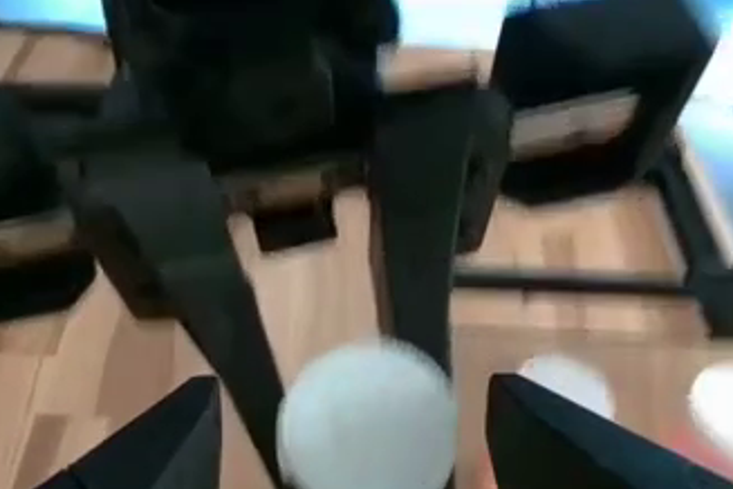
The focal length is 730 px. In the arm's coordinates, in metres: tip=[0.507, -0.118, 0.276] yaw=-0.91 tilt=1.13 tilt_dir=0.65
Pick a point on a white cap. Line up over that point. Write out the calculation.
White cap: pixel (368, 404)
Going straight down, the gripper lands at: (365, 403)
Gap right in the picture: about 0.000 m
Gap up in the picture: about 0.000 m
Picture right, in the arm's axes = (cos(yaw), sin(yaw)) = (cos(-0.91), sin(-0.91)) = (0.614, -0.790)
Picture up, in the arm's axes = (-sin(yaw), cos(yaw)) = (0.790, 0.614)
Move = gap right * picture right + gap up * picture up = 0.000 * (0.614, -0.790) + 0.000 * (0.790, 0.614) = (0.000, 0.000) m
Goal = tip + move = (0.507, -0.118) + (0.000, 0.000) = (0.507, -0.118) m
Distance to move = sqrt(0.000^2 + 0.000^2) = 0.000 m
Lined up already (within 0.02 m)? 0.000 < 0.02, so yes
